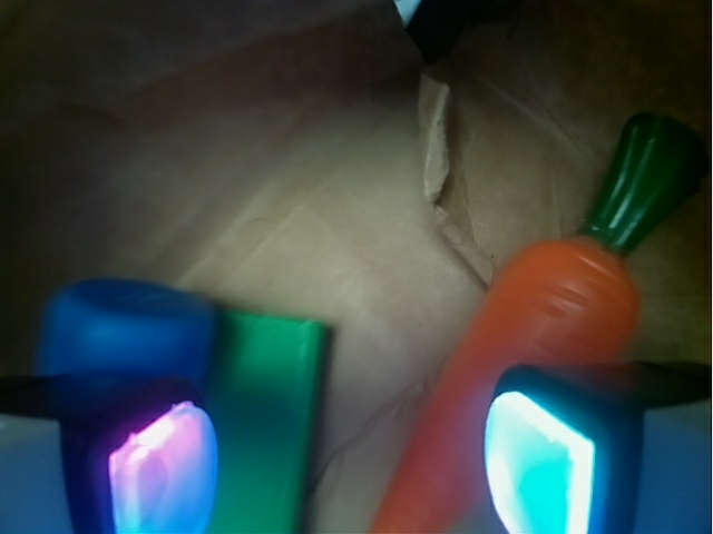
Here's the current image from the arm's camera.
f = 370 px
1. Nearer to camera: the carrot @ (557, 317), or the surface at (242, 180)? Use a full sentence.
Of the carrot @ (557, 317) and the surface at (242, 180), the one in front from the camera's view is the carrot @ (557, 317).
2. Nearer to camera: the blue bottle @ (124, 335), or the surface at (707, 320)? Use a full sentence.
Of the blue bottle @ (124, 335) and the surface at (707, 320), the one in front from the camera's view is the blue bottle @ (124, 335).
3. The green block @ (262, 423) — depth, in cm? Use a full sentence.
The z-distance from the camera to the green block @ (262, 423) is 9cm.
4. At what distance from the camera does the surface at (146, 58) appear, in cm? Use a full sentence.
The estimated depth of the surface at (146, 58) from the camera is 8cm.
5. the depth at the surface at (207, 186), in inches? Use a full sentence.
The surface at (207, 186) sits 4in from the camera.
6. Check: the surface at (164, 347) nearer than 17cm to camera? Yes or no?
Yes.
